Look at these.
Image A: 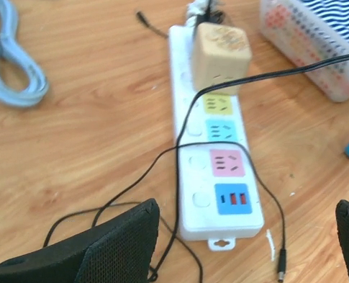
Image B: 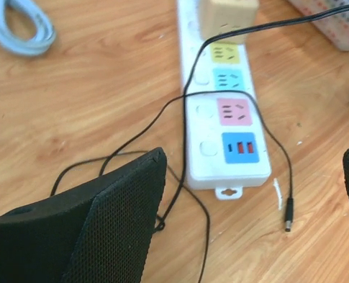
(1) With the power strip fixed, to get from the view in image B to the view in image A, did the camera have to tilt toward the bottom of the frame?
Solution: no
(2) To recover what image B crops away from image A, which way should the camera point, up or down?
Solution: up
